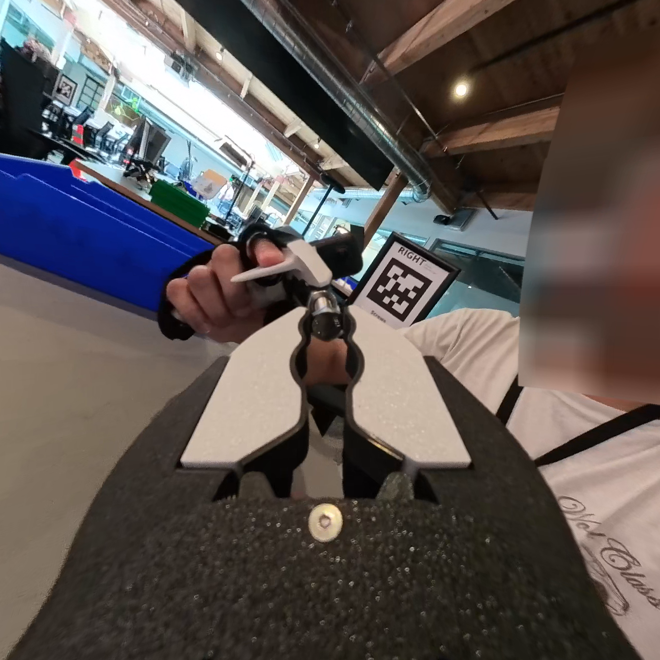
i need the depth for the steel bolt at [326, 327]
Use centimetres. Tell me briefly. Looks like 13.3 cm.
How far does the shiny nut at [319, 303] sit from the steel bolt at [326, 327] (centimetres)? Tell me briefly. 1.4 cm or so.
hey which is further back, the blue bin at [89, 232] or the shiny nut at [319, 303]
Tell me briefly. The blue bin, it's more distant.
Let me know the depth of the grey table at [71, 410]. Use centimetres. Tell me briefly. Close to 20.9 cm.
The framed black-and-white marker sign at [400, 285] is how far from the camera (centimetres)? Tell me briefly. The depth is 87.1 cm.
What is the direct line distance between the blue bin at [89, 232] and the point at [68, 108] (centimetres)? Tell me briefly. Looks like 547.2 cm.
